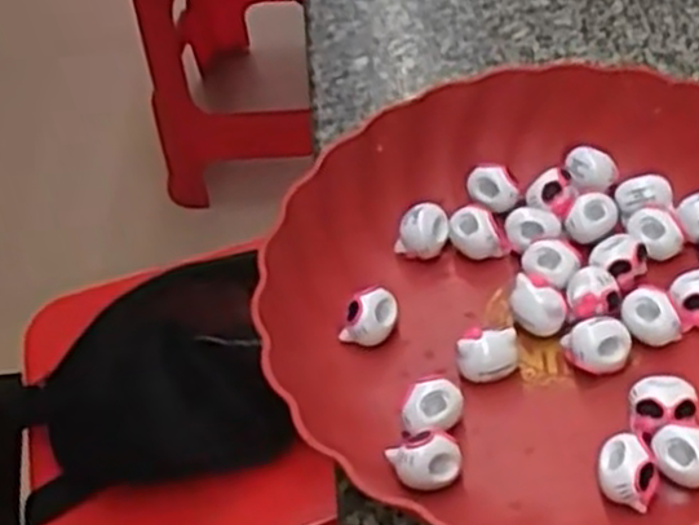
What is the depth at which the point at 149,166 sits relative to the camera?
1805 millimetres

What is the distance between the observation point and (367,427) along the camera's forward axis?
0.400 meters

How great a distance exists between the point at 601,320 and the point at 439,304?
0.080m

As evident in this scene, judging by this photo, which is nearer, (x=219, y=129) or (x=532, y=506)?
(x=532, y=506)

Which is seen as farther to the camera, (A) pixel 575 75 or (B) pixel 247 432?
(B) pixel 247 432

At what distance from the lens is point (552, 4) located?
598 millimetres

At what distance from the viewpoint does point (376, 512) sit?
0.378 metres

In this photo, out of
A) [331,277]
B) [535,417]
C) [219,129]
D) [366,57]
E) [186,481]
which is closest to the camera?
[535,417]

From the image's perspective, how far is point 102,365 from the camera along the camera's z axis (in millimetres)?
735

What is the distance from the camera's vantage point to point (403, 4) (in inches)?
24.46

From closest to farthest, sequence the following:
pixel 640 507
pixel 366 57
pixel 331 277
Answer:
pixel 640 507
pixel 331 277
pixel 366 57

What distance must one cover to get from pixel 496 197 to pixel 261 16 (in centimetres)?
165.2

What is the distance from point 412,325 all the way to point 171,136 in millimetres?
1360

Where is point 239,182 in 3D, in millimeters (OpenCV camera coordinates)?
(-185, -135, 1707)

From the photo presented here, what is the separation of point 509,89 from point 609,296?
12.3cm

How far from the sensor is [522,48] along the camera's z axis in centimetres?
57.2

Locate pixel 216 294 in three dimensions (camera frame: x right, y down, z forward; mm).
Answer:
(-93, 22, 710)

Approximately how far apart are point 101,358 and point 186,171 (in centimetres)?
103.9

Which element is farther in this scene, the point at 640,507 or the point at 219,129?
the point at 219,129

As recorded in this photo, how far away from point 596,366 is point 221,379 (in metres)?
0.378

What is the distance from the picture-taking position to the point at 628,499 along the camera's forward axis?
352 millimetres

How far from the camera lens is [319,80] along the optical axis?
0.579 meters

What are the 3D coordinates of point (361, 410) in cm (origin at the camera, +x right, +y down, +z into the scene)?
(0.5, 6.1, 40.7)
